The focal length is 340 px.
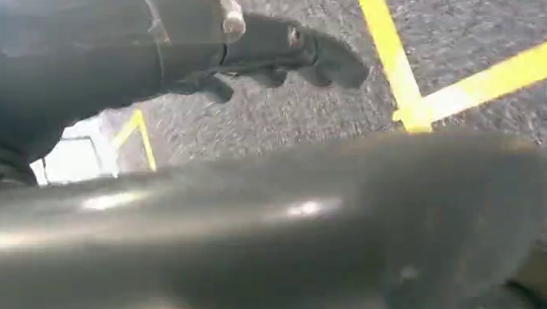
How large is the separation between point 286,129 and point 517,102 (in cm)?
29.6

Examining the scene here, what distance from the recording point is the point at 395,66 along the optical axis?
39.8cm

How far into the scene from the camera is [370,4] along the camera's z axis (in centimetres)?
42.2

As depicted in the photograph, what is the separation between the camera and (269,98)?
1.803ft

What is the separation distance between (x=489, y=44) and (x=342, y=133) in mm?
187

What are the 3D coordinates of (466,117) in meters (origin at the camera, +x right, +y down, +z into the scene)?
(0.195, -0.038, 0.344)

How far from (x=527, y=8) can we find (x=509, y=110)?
0.093 m

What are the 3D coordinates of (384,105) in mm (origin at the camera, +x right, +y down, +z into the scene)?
(133, -59, 408)

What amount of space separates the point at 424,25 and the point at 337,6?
127 millimetres

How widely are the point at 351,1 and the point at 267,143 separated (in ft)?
0.786

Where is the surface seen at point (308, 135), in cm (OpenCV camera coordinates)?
(5.1, -2.7, 49.2)

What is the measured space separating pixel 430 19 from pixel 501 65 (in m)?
0.091

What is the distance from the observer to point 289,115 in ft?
1.709

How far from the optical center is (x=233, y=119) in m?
0.621

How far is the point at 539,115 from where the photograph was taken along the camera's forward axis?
301 mm

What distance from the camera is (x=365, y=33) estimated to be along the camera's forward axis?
1.397ft

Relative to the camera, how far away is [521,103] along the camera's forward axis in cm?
31.0

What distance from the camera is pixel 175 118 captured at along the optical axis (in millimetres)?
778
